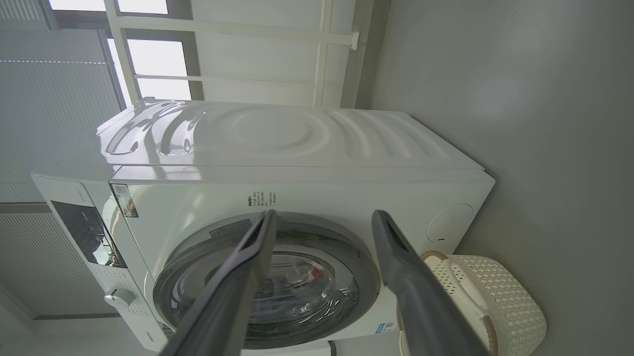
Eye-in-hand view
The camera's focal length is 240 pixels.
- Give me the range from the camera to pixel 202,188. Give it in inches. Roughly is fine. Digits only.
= 15
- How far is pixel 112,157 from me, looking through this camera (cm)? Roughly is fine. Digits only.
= 42
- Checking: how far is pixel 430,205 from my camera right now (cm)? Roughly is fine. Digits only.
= 49
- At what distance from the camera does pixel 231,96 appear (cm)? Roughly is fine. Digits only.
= 116
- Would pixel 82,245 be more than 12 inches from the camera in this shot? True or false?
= true
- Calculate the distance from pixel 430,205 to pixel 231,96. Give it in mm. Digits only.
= 1028
